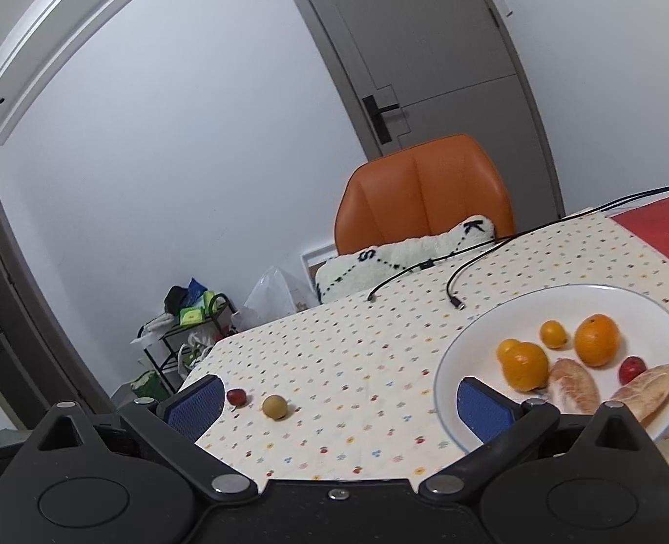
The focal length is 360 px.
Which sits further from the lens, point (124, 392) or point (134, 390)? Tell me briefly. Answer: I think point (124, 392).
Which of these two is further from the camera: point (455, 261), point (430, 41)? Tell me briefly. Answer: I'd go with point (430, 41).
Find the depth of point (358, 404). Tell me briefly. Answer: 0.34m.
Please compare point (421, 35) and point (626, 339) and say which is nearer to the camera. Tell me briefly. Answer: Looks like point (626, 339).
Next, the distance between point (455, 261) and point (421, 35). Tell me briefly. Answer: Just about 1.38m.
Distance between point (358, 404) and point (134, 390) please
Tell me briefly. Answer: It's about 2.06m.
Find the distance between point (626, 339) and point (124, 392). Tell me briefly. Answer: 2.97m or so.
